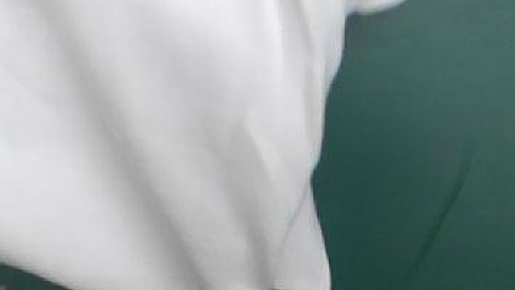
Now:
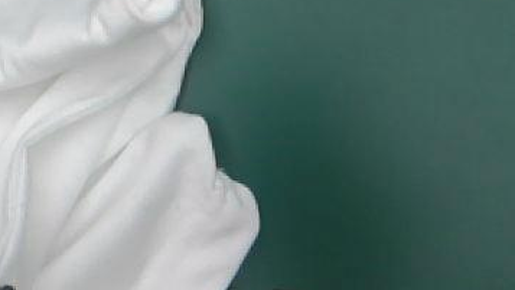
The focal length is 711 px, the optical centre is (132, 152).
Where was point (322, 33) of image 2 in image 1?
out of view
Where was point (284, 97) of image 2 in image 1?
out of view
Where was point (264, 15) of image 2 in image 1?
out of view
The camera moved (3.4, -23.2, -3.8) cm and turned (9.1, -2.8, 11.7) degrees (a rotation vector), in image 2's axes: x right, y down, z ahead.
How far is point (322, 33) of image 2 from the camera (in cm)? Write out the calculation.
Same point in image 1: out of view, so can't triangulate
Estimated depth ≈ 21.3 cm
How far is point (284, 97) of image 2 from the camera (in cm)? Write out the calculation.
Same point in image 1: out of view, so can't triangulate
Estimated depth ≈ 21.7 cm
